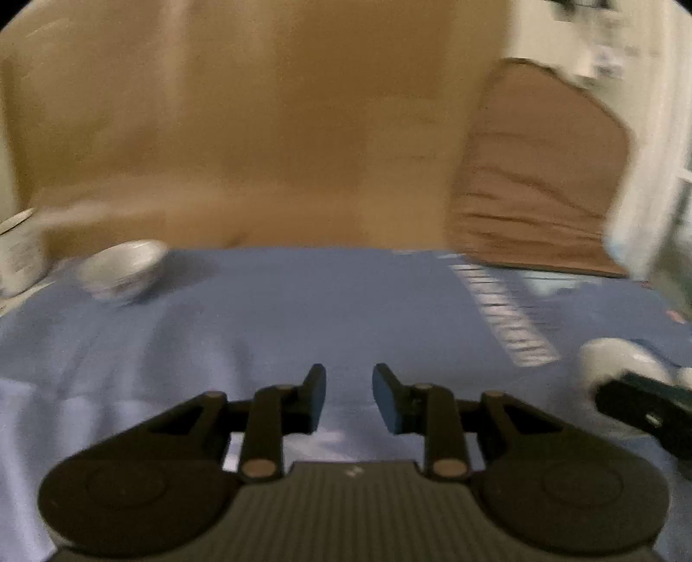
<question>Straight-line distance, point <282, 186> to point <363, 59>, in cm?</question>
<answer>19.1 cm.</answer>
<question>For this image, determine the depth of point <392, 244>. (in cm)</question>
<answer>43.5 cm.</answer>
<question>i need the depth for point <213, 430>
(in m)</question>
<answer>0.077 m.</answer>
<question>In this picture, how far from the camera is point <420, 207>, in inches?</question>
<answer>16.9 in.</answer>
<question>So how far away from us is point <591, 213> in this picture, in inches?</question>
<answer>18.2 in.</answer>
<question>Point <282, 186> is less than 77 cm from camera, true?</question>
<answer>Yes.</answer>
